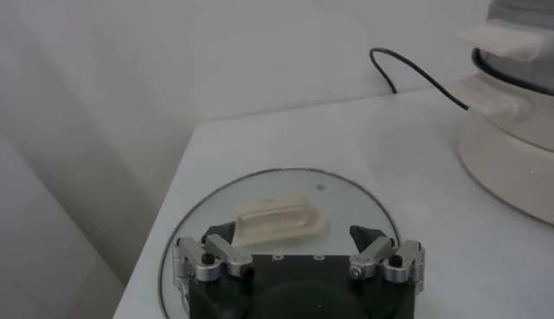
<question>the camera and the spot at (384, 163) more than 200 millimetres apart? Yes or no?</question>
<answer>yes</answer>
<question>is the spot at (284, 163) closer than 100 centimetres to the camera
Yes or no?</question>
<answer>yes</answer>
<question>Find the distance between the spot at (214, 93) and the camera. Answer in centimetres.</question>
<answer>roughly 61.1 centimetres</answer>
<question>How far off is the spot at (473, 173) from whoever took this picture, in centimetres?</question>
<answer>roughly 37.2 centimetres</answer>
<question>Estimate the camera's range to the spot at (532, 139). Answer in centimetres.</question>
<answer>roughly 28.4 centimetres</answer>
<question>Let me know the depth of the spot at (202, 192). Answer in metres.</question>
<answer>roughly 0.439 metres</answer>
